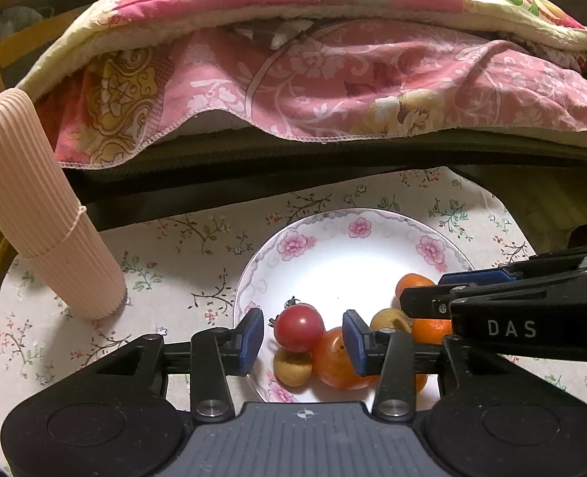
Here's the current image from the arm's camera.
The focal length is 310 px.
Going straight from the floral cloth at (173, 248) to the spot at pixel (104, 89) covers 6.0 inches.
Going straight from the pink quilt at (327, 70) to the red tomato at (300, 327) covers 7.2 inches.
Going straight from the larger orange-red fruit at (333, 359) to the tan fruit at (291, 365) covers 1.0 inches.
